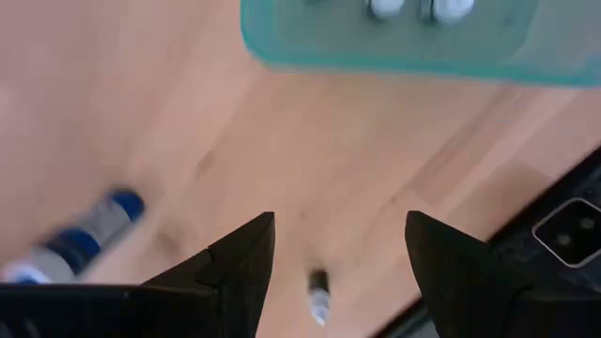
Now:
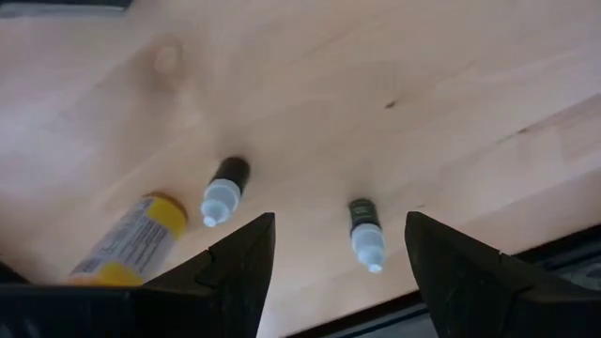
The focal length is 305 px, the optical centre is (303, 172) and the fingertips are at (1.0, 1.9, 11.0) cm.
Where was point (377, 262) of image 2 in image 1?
[323, 317]
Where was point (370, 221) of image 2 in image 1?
[319, 285]
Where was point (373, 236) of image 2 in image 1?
[319, 297]
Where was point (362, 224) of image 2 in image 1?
[315, 288]
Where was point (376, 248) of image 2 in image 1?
[321, 306]
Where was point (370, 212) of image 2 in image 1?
[320, 278]
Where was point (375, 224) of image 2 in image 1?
[321, 288]
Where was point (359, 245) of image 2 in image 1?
[311, 304]
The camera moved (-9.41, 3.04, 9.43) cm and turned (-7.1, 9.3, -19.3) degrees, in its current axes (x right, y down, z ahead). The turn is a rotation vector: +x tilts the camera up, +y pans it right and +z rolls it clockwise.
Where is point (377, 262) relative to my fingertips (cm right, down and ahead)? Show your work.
Match in image 1: (323, 317)
Lens distortion: small
With the camera's turn undone = (323, 317) rotated by (7.1, -9.3, 19.3) degrees = (233, 266)
Shift in x = 233 - 377 = -144 px
Pixels from centre = 233 - 303 = -70 px
Depth = (focal length · move right - pixels from centre · move ahead) / shift = (305 · (-9.41) - (-70) · 9.43) / (-144) = (-2870.05 - (-660.1)) / (-144) = -2209.95 / (-144) = 15.3 cm
Right of the camera = (x - centre x) · depth / focal length = (377 - 303) · 15.3 / 305 = 3.7 cm
Down from the camera = (y - centre y) · depth / focal length = (262 - 172) · 15.3 / 305 = 4.5 cm
From the fingertips = (right, down, depth) - fingertips = (3.7, 4.5, 15.3) - (1.0, 1.9, 11.0) = (2.7, 2.6, 4.3) cm
Between the fingers? no
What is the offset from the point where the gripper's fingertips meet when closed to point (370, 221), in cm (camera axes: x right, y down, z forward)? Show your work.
Match in image 1: (319, 285)
Lens distortion: small
With the camera's turn undone = (319, 285) rotated by (7.1, -9.3, 19.3) degrees = (239, 236)
Shift in x = 239 - 370 = -131 px
Pixels from centre = 239 - 303 = -64 px
Depth = (focal length · move right - pixels from centre · move ahead) / shift = (305 · (-9.41) - (-64) · 9.43) / (-131) = (-2870.05 - (-603.52)) / (-131) = -2266.53 / (-131) = 17.3 cm
Right of the camera = (x - centre x) · depth / focal length = (370 - 303) · 17.3 / 305 = 3.8 cm
Down from the camera = (y - centre y) · depth / focal length = (221 - 172) · 17.3 / 305 = 2.8 cm
From the fingertips = (right, down, depth) - fingertips = (3.8, 2.8, 17.3) - (1.0, 1.9, 11.0) = (2.8, 0.9, 6.3) cm
Between the fingers? no
